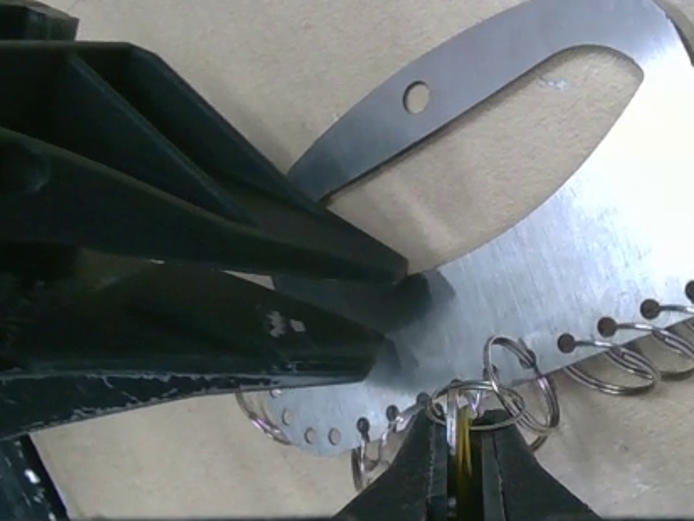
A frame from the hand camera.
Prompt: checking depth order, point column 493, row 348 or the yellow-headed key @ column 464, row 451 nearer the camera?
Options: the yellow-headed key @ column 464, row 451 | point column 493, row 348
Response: the yellow-headed key @ column 464, row 451

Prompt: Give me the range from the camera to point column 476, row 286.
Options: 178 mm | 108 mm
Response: 178 mm

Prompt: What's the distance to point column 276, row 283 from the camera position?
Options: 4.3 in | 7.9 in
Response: 7.9 in

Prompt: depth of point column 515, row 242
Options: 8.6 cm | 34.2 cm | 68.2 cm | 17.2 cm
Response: 17.2 cm

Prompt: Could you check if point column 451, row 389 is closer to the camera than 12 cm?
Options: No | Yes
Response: No

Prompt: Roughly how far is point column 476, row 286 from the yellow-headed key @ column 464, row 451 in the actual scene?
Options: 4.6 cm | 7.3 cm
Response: 7.3 cm

